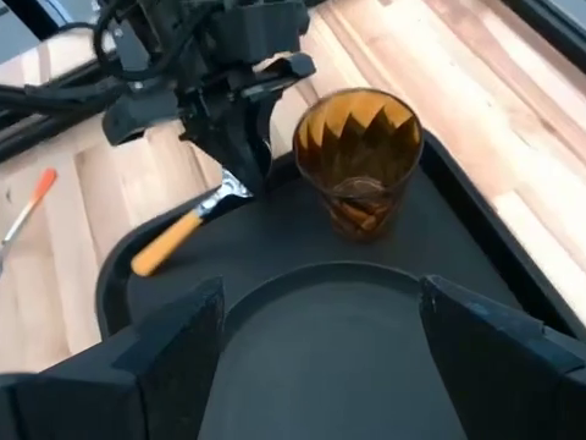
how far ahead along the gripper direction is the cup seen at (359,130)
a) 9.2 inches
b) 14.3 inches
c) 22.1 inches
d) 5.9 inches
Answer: a)
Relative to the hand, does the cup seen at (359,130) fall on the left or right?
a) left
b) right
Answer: b)
